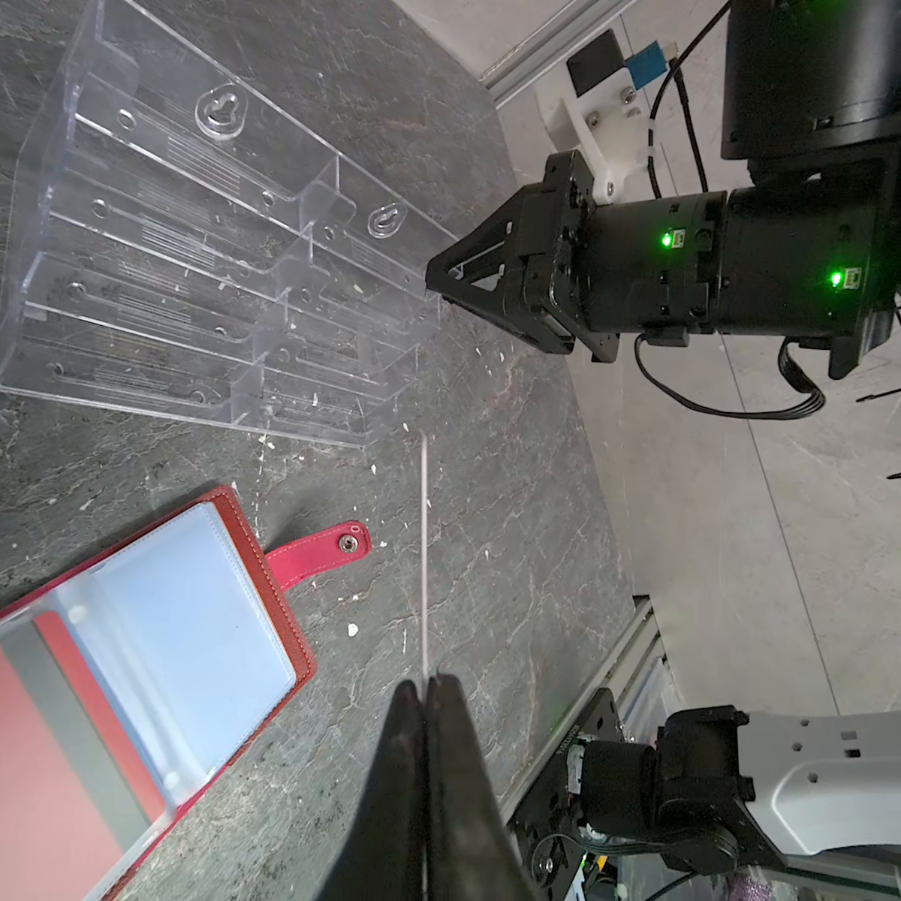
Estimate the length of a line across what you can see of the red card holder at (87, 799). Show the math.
Real size ≈ 10.0 cm
Edges: (15, 603), (154, 845)
Size in pixels = √((154 - 15)² + (845 - 603)²) = 279 px
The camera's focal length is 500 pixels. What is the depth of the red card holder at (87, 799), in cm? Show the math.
Depth = focal length × real size / size in pixels = 500 × 10.0 / 279 = 17.9 cm
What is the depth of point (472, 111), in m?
0.647
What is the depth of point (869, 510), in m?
0.554
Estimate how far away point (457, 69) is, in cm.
64.2
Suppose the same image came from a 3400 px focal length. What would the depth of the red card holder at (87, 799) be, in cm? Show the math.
Depth = focal length × real size / size in pixels = 3400 × 10.0 / 279 = 121.9 cm
